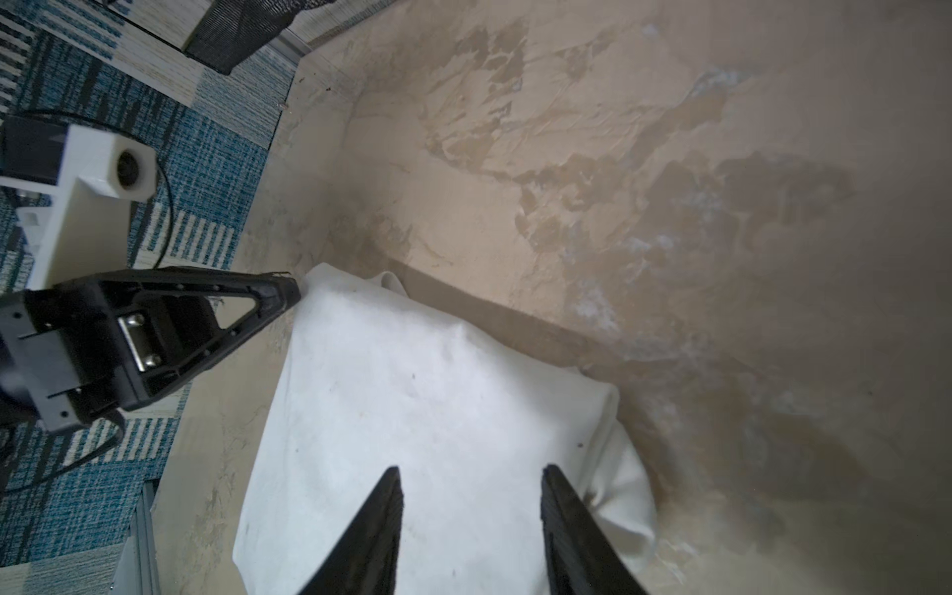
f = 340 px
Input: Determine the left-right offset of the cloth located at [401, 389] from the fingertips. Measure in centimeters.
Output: 3.6 centimeters to the left to line up with the cloth located at [401, 389].
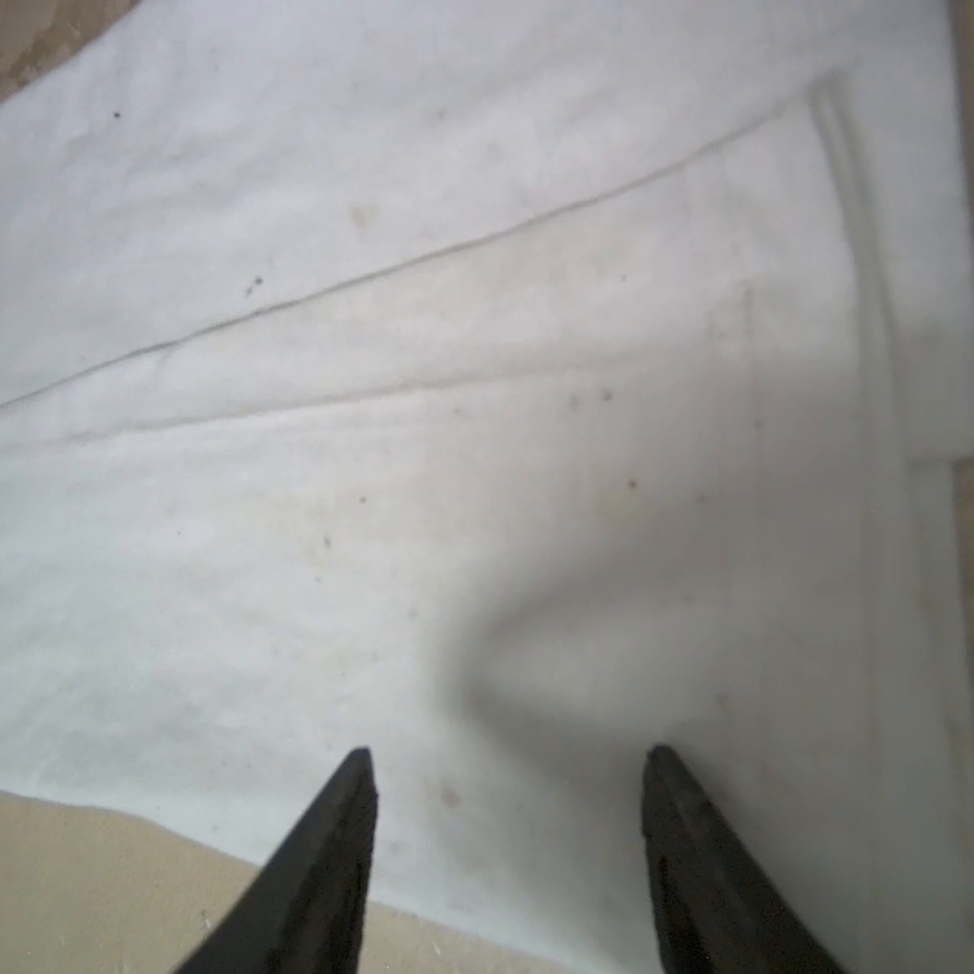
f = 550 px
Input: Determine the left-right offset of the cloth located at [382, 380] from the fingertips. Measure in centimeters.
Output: 2.7 centimeters to the left to line up with the cloth located at [382, 380].
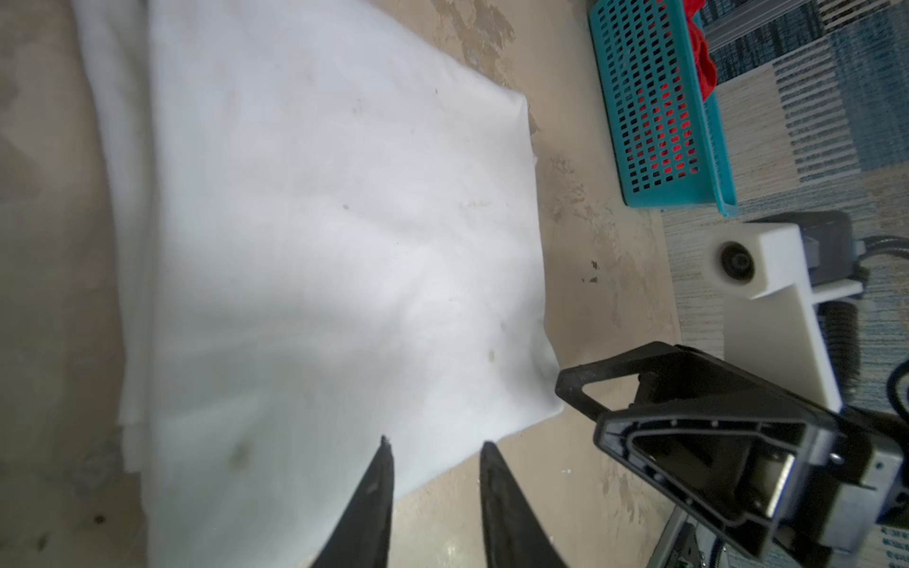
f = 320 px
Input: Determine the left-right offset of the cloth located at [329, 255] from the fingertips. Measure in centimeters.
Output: 4.0 centimeters to the left to line up with the cloth located at [329, 255].
